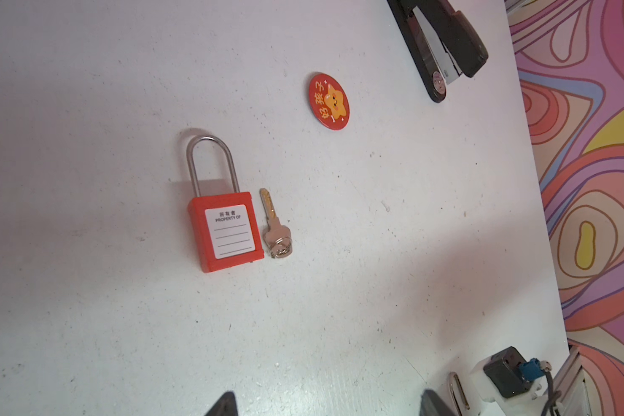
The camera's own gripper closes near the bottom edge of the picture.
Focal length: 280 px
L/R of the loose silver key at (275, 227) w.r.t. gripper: left
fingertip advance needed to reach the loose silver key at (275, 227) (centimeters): 14.9
